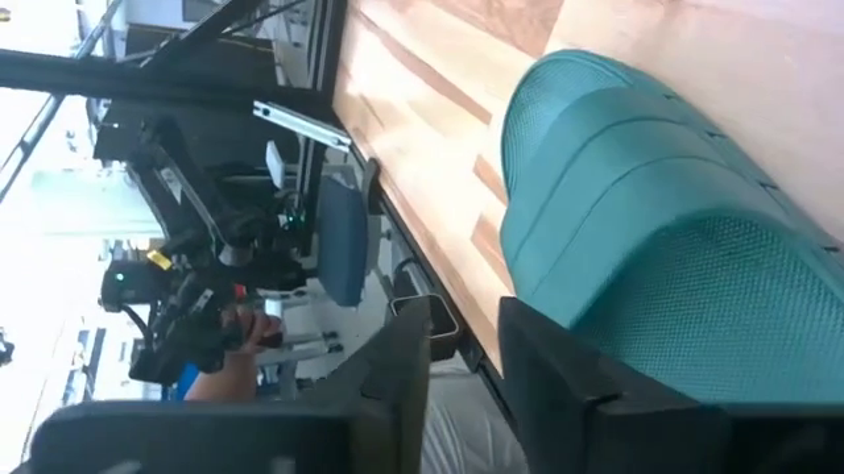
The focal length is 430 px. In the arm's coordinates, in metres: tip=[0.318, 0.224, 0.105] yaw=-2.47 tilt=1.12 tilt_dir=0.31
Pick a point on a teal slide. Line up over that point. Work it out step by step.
Teal slide: at (646, 224)
Where the gripper would land: (611, 296)
Gap right in the image ~ 0.010 m
Gap up in the image ~ 0.023 m
Image right, in the arm's axes = (cos(yaw), sin(yaw)) = (cos(-2.47), sin(-2.47)) = (-0.783, -0.622)
Image up, in the arm's axes = (-sin(yaw), cos(yaw)) = (0.622, -0.783)
Move = gap right * image right + gap up * image up = 0.010 * (-0.783, -0.622) + 0.023 * (0.622, -0.783) = (0.006, -0.024) m
New position = tip + move = (0.318, 0.224) + (0.006, -0.024) = (0.324, 0.200) m
Length of the move = sqrt(0.006**2 + (-0.024)**2) = 0.025 m
Lined up before the move (within 0.02 m)? 0.025 >= 0.02, so no
